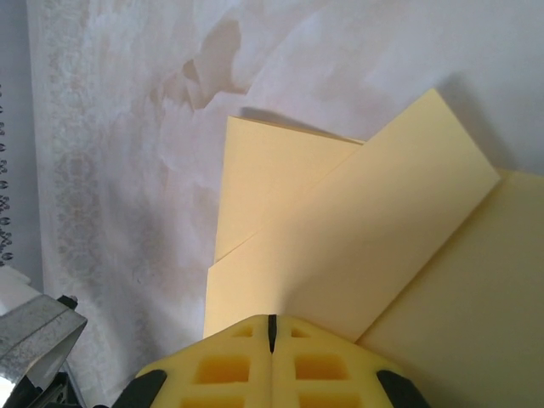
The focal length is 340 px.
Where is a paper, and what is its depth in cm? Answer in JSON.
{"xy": [329, 263], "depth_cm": 8.2}
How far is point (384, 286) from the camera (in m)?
0.072
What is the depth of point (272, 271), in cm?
9.8
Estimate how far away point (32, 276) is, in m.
0.564
